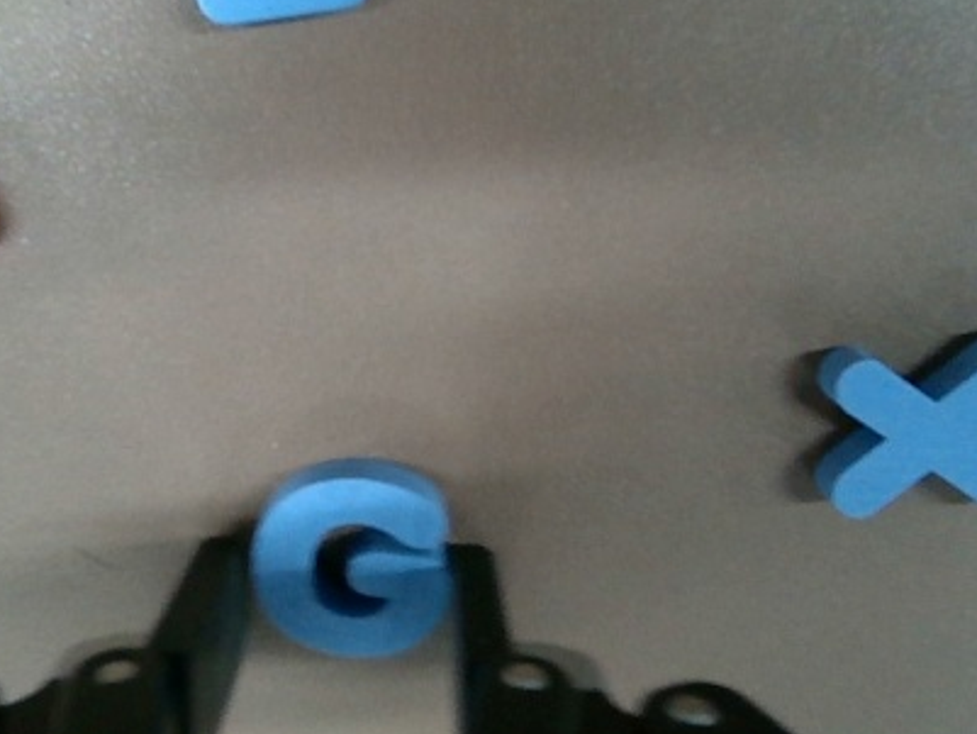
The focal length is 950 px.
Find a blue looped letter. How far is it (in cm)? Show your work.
Position in the image: (364, 593)
Edge pixels: (350, 459), (350, 657)
Size in pixels = 657 - 459 = 198 px
True size ≈ 3.3 cm
Depth = focal length * true size / size in pixels = 950 * 3.3 / 198 = 15.8 cm
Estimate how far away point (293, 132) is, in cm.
14.0
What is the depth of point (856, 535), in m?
0.154
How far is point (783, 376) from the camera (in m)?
0.148
